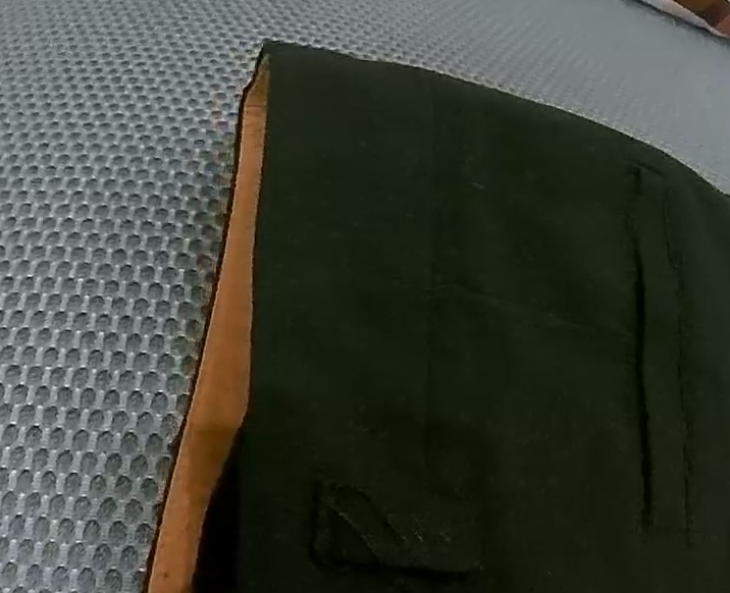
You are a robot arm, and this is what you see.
* **sensor-to-point at (600,224) distance:** 16.4 centimeters.
* **measured depth of the point at (102,3):** 22.6 centimeters.
* **the point at (46,427) depth from viewpoint:** 12.7 centimeters.
* **camera range to the point at (464,29):** 29.2 centimeters.
* **true distance the point at (464,29) to the point at (65,160):** 20.3 centimeters.
* **the point at (65,160) camera range:** 17.4 centimeters.
* **closest to lens, the point at (475,128) or the point at (181,100):** The point at (475,128).
